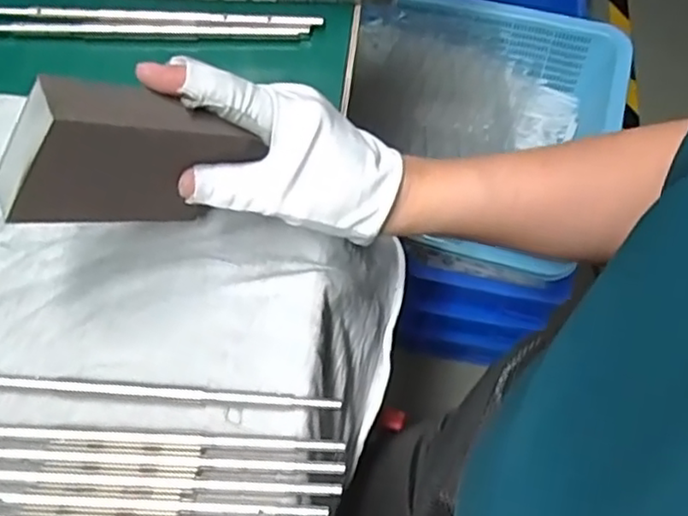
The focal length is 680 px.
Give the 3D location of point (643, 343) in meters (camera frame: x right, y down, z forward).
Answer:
(0.093, 0.027, 0.214)

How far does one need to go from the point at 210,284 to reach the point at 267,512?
0.391ft

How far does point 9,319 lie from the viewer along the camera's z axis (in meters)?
0.353

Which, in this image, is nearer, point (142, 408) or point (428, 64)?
point (142, 408)

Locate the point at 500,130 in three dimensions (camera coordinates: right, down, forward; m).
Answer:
(0.167, -0.137, 0.727)

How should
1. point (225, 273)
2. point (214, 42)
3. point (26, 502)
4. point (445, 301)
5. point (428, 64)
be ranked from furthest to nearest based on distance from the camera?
1. point (445, 301)
2. point (428, 64)
3. point (214, 42)
4. point (225, 273)
5. point (26, 502)

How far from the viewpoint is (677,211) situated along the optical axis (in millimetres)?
238

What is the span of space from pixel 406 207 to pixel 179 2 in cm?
21.0

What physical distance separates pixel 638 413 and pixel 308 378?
0.180 m

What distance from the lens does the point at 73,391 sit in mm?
338

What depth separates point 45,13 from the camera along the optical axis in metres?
0.426

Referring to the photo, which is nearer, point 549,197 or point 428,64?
point 549,197

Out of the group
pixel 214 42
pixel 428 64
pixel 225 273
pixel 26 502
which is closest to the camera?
pixel 26 502

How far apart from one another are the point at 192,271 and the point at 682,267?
9.34 inches

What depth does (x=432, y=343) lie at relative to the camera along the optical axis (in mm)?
1042

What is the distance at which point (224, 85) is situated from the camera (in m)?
0.304

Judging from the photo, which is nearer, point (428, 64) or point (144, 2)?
point (144, 2)

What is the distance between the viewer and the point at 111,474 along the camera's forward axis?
0.320 m

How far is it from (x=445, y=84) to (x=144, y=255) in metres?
0.513

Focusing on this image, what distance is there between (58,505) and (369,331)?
200 millimetres

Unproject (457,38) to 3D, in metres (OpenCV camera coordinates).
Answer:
(0.138, -0.268, 0.830)

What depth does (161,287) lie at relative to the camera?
0.360 meters

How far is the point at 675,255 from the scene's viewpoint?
0.227m
